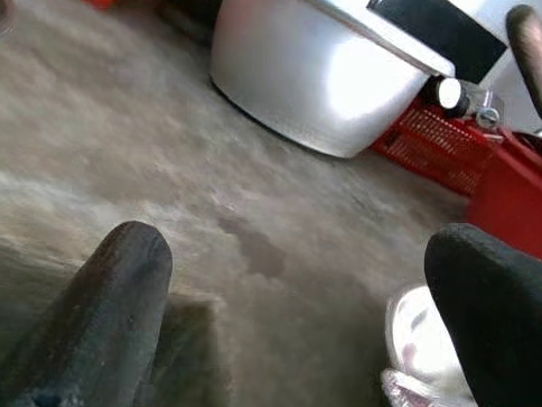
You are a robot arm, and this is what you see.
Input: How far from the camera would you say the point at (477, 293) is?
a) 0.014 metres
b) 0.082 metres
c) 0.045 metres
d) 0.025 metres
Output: b)
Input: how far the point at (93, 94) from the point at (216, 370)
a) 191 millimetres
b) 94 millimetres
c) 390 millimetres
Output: a)
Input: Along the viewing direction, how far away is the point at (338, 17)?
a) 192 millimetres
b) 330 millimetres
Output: b)
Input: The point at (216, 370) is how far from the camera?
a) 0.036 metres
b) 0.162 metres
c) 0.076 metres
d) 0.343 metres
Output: b)
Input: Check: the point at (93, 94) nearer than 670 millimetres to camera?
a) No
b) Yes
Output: b)
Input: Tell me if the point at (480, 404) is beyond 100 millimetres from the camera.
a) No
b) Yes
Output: a)
